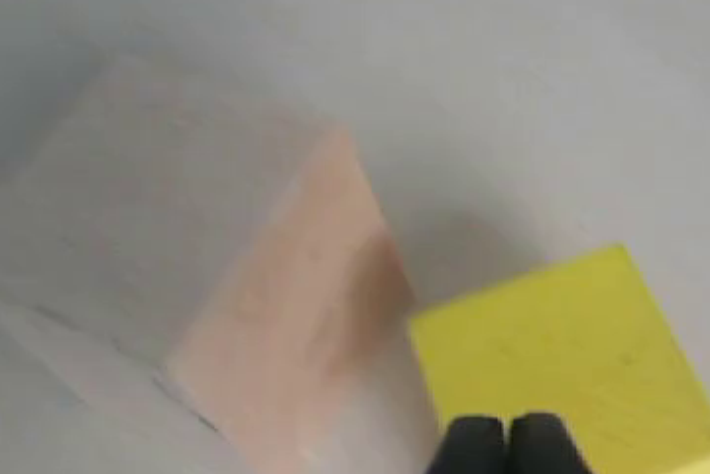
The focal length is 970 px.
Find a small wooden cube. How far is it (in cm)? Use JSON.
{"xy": [193, 225], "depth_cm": 25.1}
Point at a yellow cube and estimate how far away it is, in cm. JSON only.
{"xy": [569, 339], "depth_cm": 23.4}
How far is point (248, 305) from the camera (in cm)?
24.6
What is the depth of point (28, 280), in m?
0.248
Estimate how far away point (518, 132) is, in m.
0.367
